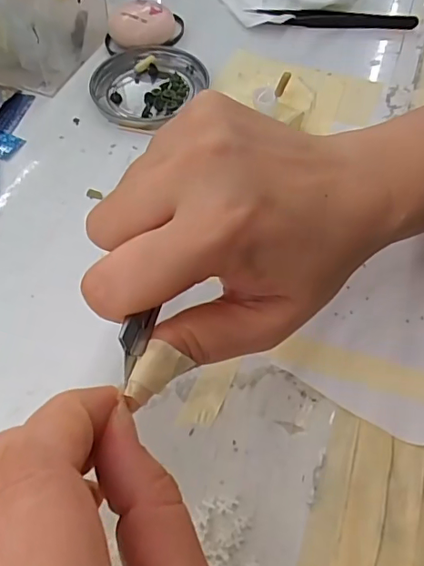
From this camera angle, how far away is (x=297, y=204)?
0.165 m

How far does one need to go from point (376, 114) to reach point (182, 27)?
166 mm

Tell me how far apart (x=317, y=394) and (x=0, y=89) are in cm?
29.6

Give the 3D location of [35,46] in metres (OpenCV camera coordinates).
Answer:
(-0.113, -0.150, 0.316)

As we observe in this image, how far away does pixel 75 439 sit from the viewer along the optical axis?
12.4 cm

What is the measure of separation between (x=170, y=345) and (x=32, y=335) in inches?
4.65

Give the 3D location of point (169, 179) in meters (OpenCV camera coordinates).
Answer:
(-0.013, -0.033, 0.160)

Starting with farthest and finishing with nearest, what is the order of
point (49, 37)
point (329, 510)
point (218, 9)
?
point (218, 9), point (49, 37), point (329, 510)

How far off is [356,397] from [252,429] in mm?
49

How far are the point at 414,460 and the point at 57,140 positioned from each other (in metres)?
0.267

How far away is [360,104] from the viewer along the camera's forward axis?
34.2 cm

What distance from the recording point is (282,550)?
0.209 meters

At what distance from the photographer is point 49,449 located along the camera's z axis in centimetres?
11.8

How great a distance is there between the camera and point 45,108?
342mm

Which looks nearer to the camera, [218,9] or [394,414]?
[394,414]

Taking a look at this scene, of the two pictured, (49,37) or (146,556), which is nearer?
(146,556)

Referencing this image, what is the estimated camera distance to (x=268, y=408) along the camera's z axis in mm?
237

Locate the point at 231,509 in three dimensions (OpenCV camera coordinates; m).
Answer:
(0.008, 0.089, 0.215)

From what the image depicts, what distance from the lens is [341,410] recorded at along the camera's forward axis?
0.235 meters

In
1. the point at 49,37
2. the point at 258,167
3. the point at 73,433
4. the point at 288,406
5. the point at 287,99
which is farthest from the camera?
the point at 49,37

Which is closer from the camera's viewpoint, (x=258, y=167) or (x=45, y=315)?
(x=258, y=167)

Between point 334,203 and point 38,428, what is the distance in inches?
4.57

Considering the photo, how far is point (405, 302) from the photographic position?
0.864 feet
